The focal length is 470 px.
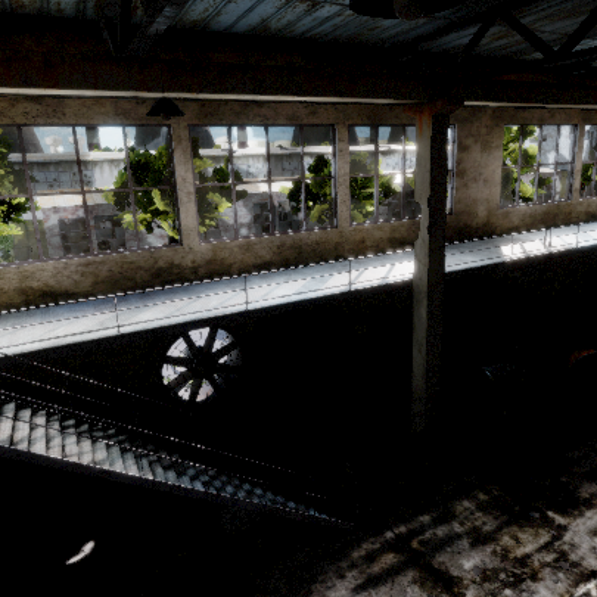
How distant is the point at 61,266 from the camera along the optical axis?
31.4 ft

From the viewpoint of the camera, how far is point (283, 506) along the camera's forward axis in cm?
811

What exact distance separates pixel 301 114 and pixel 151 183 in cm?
1423

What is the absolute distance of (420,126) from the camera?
9422 mm

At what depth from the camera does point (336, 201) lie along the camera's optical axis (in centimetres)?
1219

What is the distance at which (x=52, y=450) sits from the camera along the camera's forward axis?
20.6ft

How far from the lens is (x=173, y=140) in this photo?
9.94 metres

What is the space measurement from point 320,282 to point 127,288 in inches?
166

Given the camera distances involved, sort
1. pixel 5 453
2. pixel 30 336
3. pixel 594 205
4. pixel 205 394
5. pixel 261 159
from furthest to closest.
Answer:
pixel 261 159 → pixel 594 205 → pixel 205 394 → pixel 30 336 → pixel 5 453

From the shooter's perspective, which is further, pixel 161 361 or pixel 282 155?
pixel 282 155

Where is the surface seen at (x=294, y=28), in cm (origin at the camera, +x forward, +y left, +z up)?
(985, 10, 585)

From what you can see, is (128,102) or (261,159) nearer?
(128,102)

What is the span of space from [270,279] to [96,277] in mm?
3748

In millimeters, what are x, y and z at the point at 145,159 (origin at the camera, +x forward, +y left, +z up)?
(24082, 7894, 7226)

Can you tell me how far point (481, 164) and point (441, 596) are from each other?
1141 cm

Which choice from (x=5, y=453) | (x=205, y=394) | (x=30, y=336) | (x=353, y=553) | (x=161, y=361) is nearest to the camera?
(x=5, y=453)

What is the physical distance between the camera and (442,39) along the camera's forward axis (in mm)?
11197

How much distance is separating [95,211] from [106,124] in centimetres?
2173

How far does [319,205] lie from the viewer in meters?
30.1

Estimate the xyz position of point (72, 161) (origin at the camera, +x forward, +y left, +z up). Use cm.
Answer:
(4739, 2278, 1403)

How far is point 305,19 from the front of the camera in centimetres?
929

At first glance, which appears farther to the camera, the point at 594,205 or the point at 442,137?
the point at 594,205

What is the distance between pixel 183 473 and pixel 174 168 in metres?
6.23
